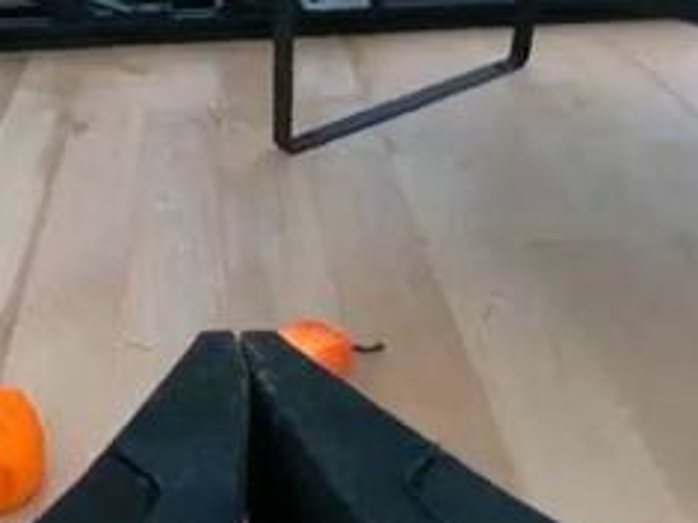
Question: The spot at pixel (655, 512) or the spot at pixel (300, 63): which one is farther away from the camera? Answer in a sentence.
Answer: That's the spot at pixel (300, 63).

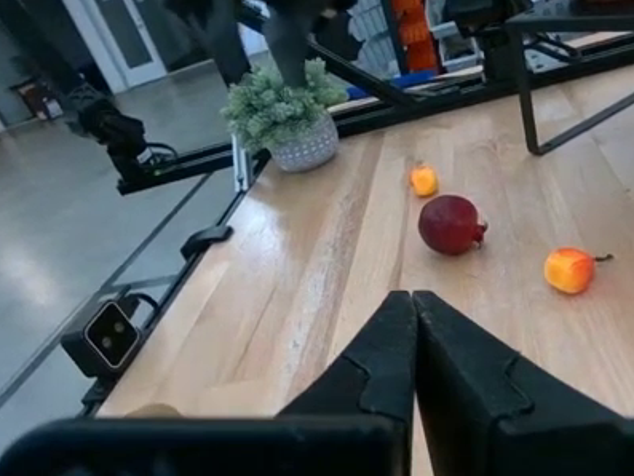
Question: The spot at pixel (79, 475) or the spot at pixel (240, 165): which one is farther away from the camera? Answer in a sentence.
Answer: That's the spot at pixel (240, 165).

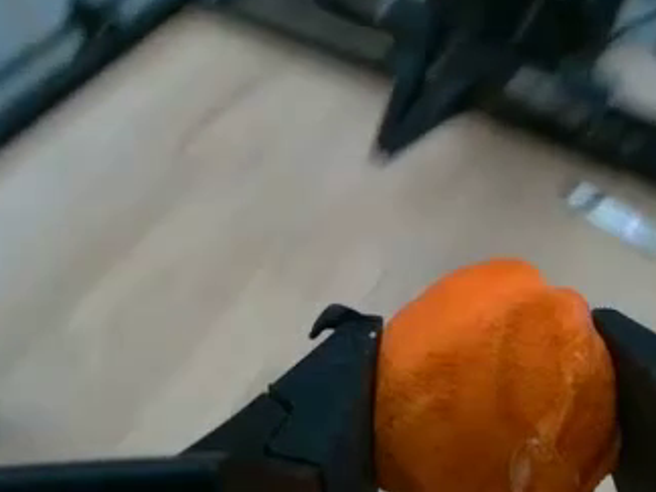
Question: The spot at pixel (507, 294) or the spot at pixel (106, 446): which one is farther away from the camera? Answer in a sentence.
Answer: That's the spot at pixel (106, 446).

